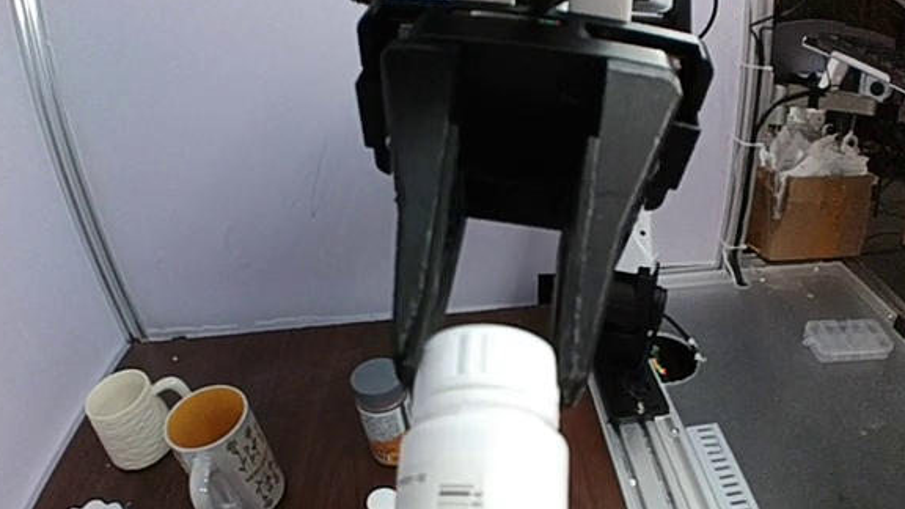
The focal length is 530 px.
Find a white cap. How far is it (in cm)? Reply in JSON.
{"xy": [478, 363], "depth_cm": 9.4}
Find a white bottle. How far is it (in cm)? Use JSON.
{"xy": [481, 476], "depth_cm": 8.3}
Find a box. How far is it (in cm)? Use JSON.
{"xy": [820, 219], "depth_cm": 74.7}
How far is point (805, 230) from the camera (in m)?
0.757
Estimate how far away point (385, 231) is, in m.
0.752
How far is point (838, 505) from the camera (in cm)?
41.8
